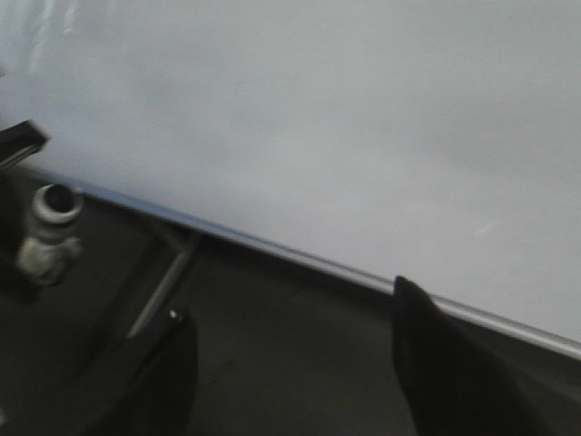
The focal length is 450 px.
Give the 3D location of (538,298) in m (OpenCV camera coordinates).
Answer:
(0.218, 0.079, 0.391)

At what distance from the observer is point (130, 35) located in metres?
0.516

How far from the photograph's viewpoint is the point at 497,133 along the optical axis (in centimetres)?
35.4

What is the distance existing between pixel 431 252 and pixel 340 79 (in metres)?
0.183

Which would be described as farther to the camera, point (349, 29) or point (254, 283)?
point (254, 283)

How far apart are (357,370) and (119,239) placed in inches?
27.13

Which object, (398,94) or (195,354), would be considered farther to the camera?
(398,94)

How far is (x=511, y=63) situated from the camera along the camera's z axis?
330 mm

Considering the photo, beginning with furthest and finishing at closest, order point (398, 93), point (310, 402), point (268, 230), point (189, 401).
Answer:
point (310, 402) > point (268, 230) > point (398, 93) > point (189, 401)

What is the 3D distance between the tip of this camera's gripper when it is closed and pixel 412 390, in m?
0.031

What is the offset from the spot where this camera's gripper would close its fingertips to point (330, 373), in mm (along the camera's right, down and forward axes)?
(104, 375, 985)

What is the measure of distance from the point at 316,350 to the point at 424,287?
75.0 cm

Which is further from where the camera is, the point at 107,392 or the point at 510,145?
the point at 510,145

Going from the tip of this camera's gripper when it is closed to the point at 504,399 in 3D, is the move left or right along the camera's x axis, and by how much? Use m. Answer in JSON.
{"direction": "right", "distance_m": 0.030}

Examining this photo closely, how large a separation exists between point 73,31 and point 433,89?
1.459 feet

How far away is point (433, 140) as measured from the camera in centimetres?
38.3

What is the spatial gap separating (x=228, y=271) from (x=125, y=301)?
0.295 m

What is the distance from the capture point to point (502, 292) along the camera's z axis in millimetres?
408

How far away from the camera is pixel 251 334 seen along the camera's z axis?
120.9 centimetres

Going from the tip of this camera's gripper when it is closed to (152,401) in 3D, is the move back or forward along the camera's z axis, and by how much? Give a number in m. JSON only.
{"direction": "back", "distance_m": 0.033}

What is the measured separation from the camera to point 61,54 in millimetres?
591

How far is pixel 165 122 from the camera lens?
54.9 centimetres

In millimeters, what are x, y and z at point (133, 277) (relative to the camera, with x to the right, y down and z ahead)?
(-429, 195, 1255)

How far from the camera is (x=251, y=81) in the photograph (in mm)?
458

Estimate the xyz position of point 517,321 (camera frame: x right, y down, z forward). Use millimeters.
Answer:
(212, 104, 414)

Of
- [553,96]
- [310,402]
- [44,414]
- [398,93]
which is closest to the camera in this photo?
[44,414]

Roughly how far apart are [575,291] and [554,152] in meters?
0.121
